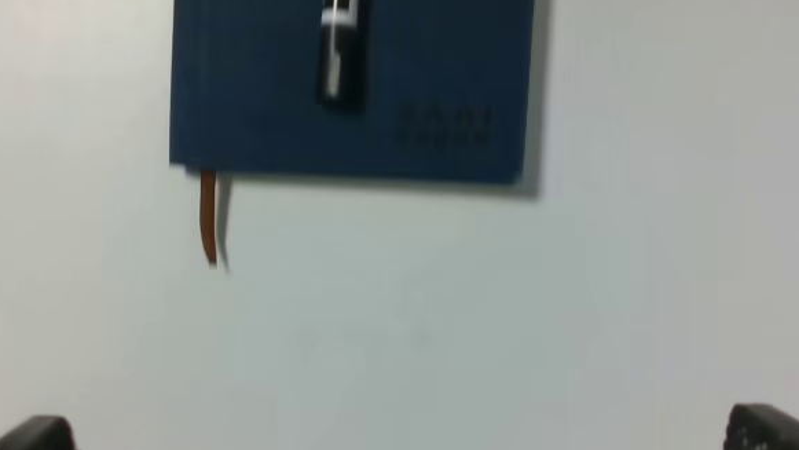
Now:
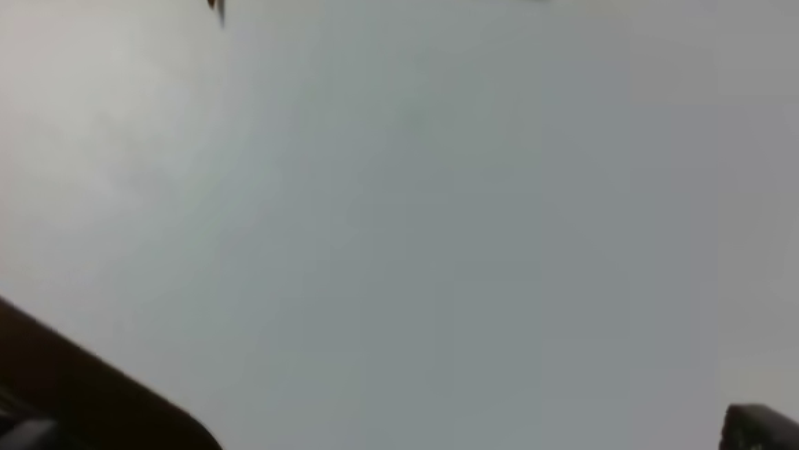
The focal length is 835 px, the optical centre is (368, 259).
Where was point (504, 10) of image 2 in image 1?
[497, 219]
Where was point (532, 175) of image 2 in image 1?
[541, 387]
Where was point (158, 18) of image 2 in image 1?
[167, 271]
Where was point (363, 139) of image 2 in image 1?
[378, 369]
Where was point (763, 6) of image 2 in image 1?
[764, 182]
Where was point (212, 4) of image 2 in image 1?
[215, 253]
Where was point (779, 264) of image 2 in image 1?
out of view
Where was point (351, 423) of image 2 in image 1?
out of view
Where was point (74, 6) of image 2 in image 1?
[87, 268]
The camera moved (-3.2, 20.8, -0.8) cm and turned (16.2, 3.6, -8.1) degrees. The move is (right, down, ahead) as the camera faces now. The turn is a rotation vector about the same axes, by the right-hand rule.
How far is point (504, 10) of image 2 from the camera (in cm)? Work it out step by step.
Match in image 1: (497, 219)
Lens distortion: small
With the camera's turn undone = (497, 219) rotated by (-16.2, -3.6, 8.1) degrees = (434, 473)
Shift in y = 473 - 10 = 463 px
Pixels from centre = 473 - 259 = 214 px
Depth = (focal length × move down - pixels from centre × move ahead) / shift = (835 × 20.8 - 214 × (-0.8)) / 463 = (17368 - (-171.2)) / 463 = 17539.2 / 463 = 37.9 cm
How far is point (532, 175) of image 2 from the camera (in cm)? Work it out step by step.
Match in image 1: (541, 387)
Lens distortion: small
With the camera's turn undone = (541, 387) rotated by (-16.2, -3.6, 8.1) degrees = (461, 666)
Shift in y = 666 - 175 = 491 px
Pixels from centre = 666 - 259 = 407 px
Depth = (focal length × move down - pixels from centre × move ahead) / shift = (835 × 20.8 - 407 × (-0.8)) / 491 = (17368 - (-325.6)) / 491 = 17693.6 / 491 = 36.0 cm
